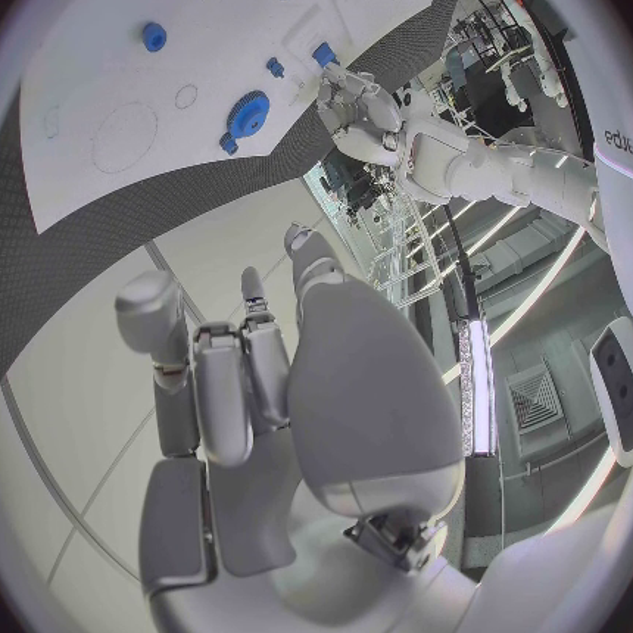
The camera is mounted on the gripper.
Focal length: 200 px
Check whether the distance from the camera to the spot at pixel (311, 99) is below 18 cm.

No.

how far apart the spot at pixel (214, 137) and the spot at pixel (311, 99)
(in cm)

19.8 cm.

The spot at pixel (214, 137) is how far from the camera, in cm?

20.2 cm.

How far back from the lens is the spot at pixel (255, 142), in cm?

29.1 cm.

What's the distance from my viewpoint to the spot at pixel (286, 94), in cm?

22.5 cm.

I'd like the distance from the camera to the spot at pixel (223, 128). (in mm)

201 mm.

